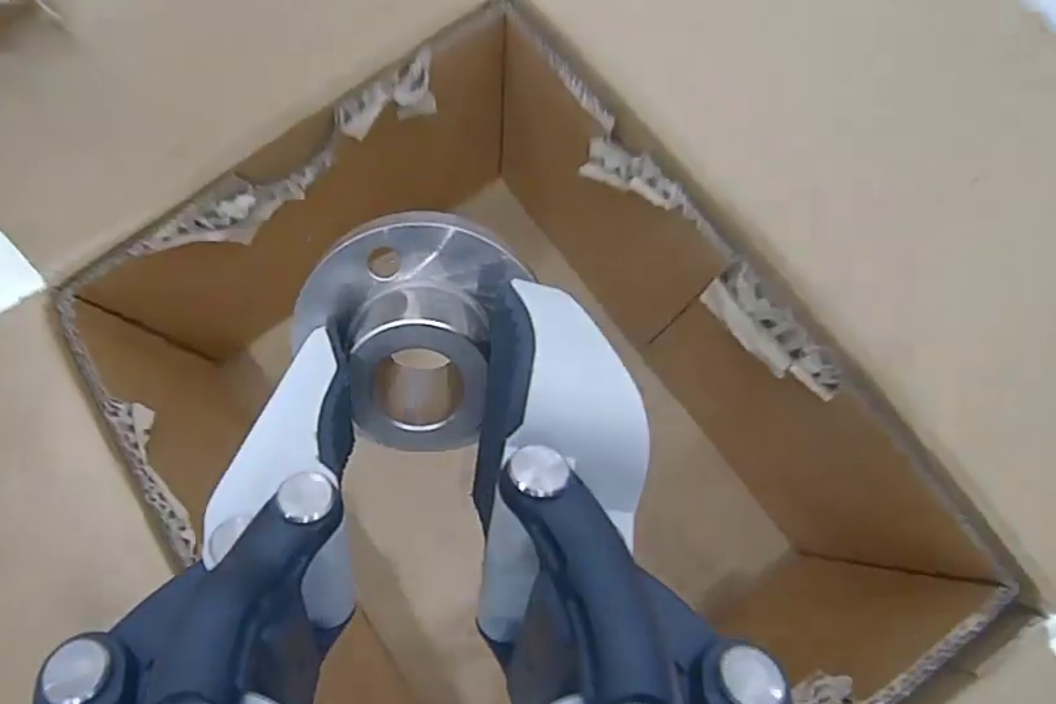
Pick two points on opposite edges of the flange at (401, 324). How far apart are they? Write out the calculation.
Actual size ≈ 4.7 cm
Edge pixels: (364, 433), (439, 214)
Size in pixels = √((439 - 364)² + (433 - 214)²) = 231 px
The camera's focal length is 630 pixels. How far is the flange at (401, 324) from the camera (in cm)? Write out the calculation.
Distance = focal length · actual size / size in pixels = 630 · 4.7 / 231 = 12.8 cm
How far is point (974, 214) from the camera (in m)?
0.22
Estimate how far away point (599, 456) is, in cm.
9.1
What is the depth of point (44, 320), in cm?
24.8
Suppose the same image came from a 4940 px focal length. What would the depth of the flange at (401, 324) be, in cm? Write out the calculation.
Distance = focal length · actual size / size in pixels = 4940 · 4.7 / 231 = 100.5 cm
